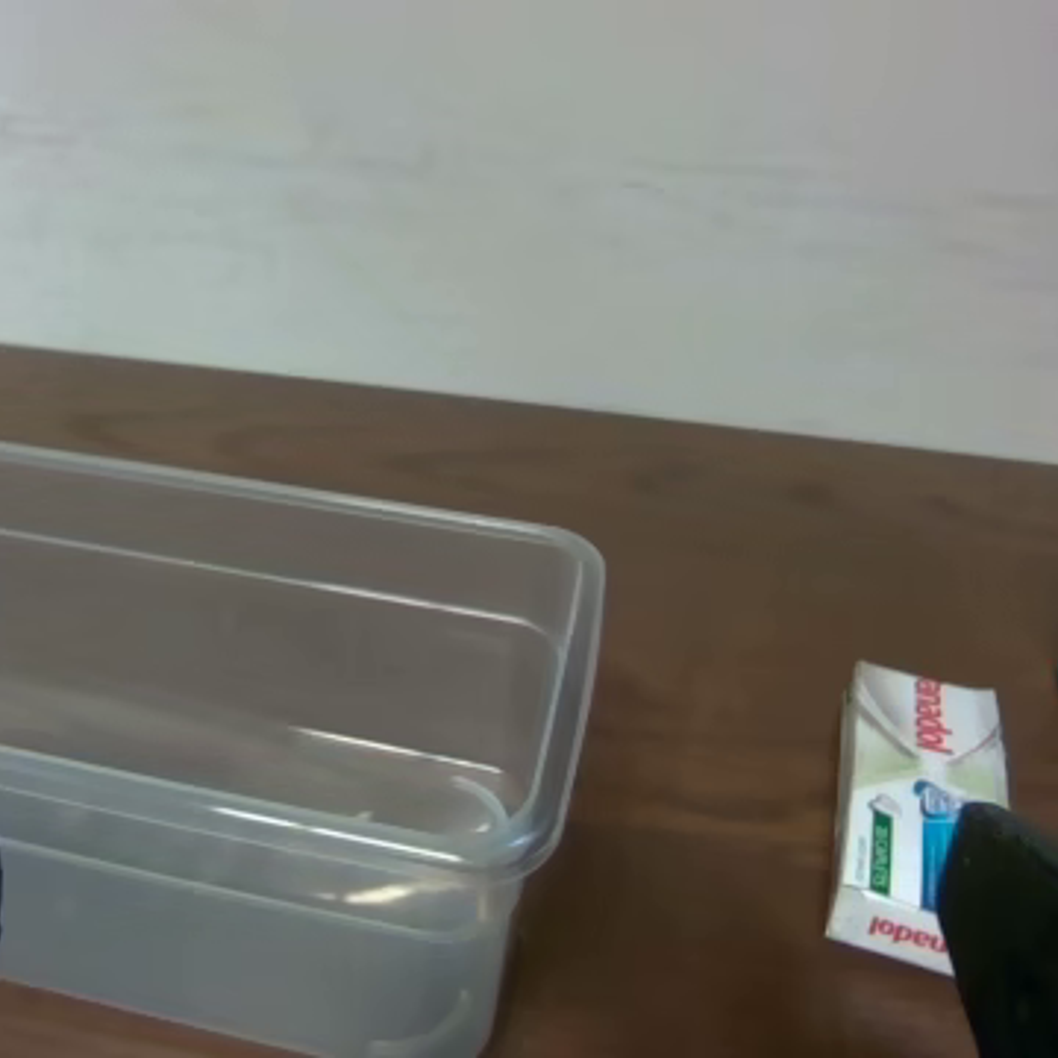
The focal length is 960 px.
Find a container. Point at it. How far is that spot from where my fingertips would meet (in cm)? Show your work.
Where the fingertips would meet: pixel (465, 875), depth ≈ 9.5 cm
Container: pixel (245, 677), depth ≈ 34.8 cm
Forward = object depth - fingertip depth = 34.8 - 9.5 = 25.3 cm
Right of the fingertips ≈ -8.1 cm
Down from the fingertips ≈ 2.1 cm
Total distance = √(forward² + right² + down²) = √(25.3² + (-8.1)² + 2.1²) = 26.6 cm
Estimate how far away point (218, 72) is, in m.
0.560
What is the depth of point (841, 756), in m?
0.325
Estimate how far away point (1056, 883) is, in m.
0.078
